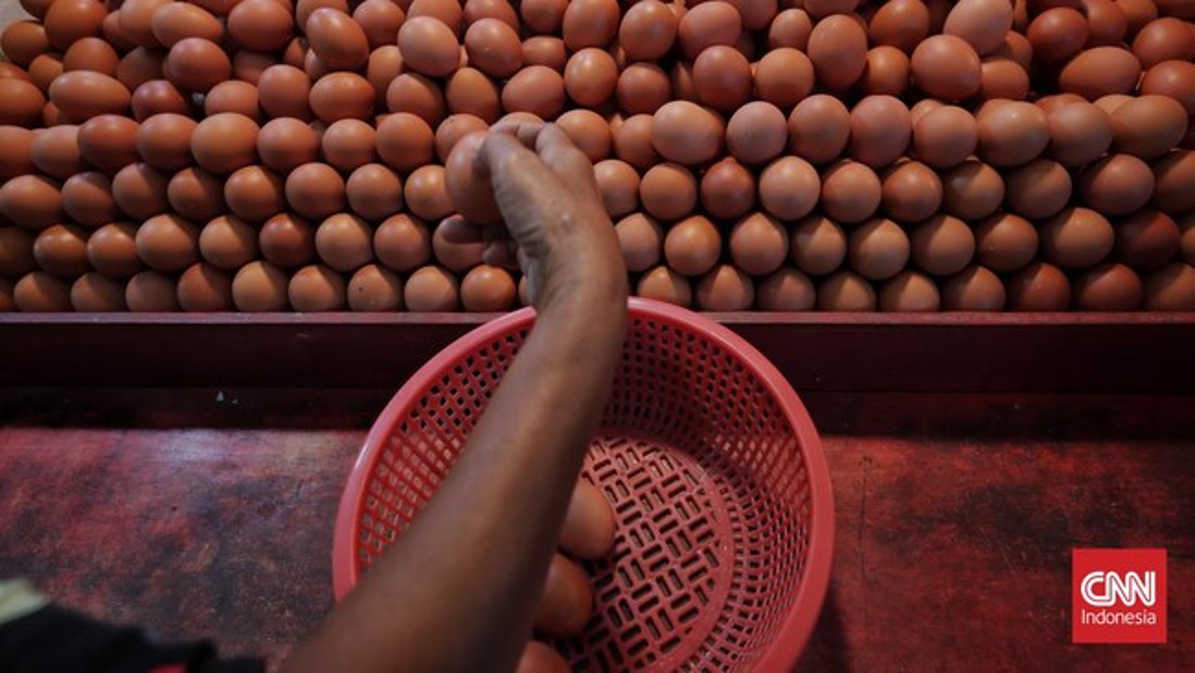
Query: Check the length of the brown egg near (469,182).
[a] 2.3 centimeters
[b] 9.5 centimeters
[c] 4.7 centimeters
Result: c
Query: What's the actual width across the egg near (1116,184)?
[a] 4.7 centimeters
[b] 7.2 centimeters
Result: a
Query: Which one is deeper in the image, the egg near (1116,184) or the brown egg near (469,182)?
[a] the egg
[b] the brown egg
Result: a
Query: how far the egg near (1116,184) from the brown egg near (469,182)
[a] 89.1 centimeters
[b] 51.6 centimeters
Result: b
